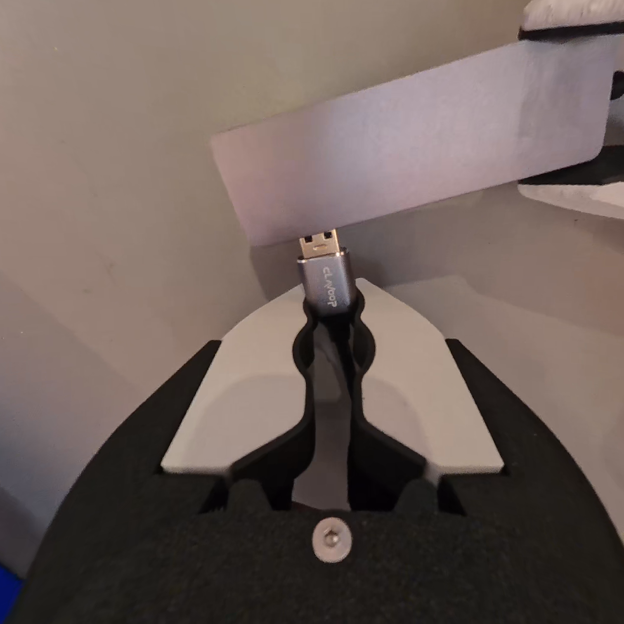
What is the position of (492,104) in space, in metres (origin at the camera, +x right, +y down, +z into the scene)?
(0.046, -0.052, 0.079)

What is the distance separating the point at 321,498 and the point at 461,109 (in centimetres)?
16.2

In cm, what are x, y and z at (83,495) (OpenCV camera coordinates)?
(-3.9, 3.2, 6.2)

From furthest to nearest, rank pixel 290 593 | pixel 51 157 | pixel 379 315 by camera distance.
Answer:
pixel 51 157, pixel 379 315, pixel 290 593

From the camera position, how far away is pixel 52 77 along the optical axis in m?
0.138

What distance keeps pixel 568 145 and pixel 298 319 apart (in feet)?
0.287

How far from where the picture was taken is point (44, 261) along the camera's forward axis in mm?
144

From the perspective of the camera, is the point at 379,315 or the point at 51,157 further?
the point at 51,157

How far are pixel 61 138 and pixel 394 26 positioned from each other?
14.4 centimetres

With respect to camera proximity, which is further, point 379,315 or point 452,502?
point 379,315

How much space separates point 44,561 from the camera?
0.054 metres

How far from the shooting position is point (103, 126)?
140 mm

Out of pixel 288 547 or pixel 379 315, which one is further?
pixel 379 315

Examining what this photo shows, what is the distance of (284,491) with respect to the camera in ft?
0.506

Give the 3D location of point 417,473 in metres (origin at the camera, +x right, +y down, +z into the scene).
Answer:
(0.021, 0.031, 0.063)

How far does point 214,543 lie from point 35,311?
0.141 m

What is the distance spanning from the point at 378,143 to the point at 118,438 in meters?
0.091

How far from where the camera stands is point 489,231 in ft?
0.486

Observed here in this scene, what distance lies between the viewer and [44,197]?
5.59 inches

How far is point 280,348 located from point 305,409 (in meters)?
0.023

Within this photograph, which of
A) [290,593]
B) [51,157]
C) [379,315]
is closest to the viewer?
[290,593]

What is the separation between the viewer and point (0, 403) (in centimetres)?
14.9

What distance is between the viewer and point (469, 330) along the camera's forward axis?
152 millimetres
